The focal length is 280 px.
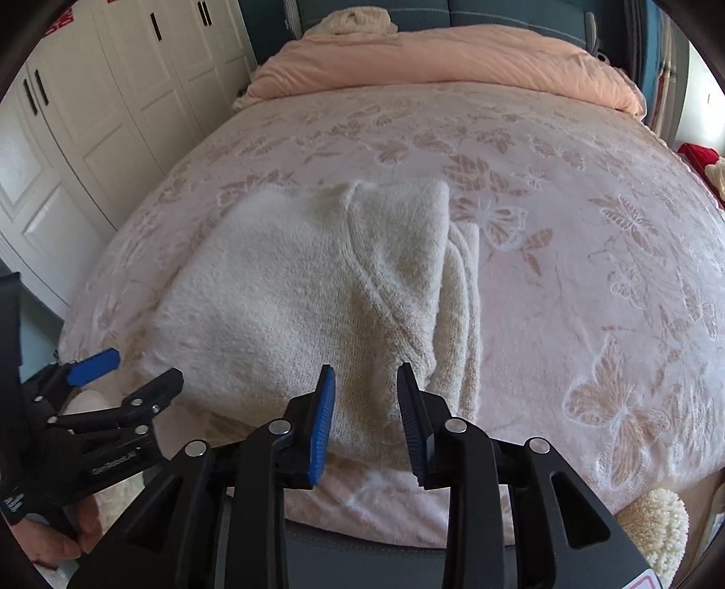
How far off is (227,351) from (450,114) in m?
0.61

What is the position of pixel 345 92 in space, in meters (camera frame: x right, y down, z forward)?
(-0.056, -0.663, 0.691)

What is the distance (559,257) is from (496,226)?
0.08 metres

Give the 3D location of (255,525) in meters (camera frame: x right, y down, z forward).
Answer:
(-0.023, 0.047, 0.043)

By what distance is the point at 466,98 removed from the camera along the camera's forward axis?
560 millimetres

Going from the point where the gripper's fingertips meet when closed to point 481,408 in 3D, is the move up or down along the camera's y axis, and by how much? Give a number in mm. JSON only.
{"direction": "down", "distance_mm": 38}

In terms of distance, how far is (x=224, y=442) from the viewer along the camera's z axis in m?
0.20

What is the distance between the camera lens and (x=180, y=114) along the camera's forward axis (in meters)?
0.98

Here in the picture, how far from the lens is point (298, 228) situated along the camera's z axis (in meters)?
0.22

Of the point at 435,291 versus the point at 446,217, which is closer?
the point at 435,291

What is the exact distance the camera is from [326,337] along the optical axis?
16.7 centimetres

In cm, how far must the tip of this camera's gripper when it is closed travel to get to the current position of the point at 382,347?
2.9

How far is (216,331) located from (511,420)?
0.705 feet

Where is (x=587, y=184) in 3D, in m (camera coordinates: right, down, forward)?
(0.358, -0.194, 0.313)

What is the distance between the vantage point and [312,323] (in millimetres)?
173

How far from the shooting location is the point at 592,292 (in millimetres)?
214

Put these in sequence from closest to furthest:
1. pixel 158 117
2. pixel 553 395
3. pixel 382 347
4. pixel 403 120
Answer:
pixel 382 347
pixel 553 395
pixel 403 120
pixel 158 117

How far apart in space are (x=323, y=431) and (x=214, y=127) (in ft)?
6.07

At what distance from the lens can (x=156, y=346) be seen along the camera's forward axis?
0.17 meters

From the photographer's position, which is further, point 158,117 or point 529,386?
point 158,117

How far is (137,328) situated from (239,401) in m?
0.24

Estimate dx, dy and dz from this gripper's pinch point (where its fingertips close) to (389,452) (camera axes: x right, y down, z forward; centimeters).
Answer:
(1.2, 3.9, 0.1)

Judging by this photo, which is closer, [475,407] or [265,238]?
[475,407]

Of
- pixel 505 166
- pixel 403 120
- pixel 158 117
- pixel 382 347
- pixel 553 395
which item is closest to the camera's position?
pixel 382 347

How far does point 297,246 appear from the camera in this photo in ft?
0.68

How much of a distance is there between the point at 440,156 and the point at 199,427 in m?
0.46

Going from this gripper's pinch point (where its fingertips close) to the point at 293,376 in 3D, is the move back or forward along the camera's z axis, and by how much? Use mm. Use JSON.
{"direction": "forward", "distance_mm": 23}
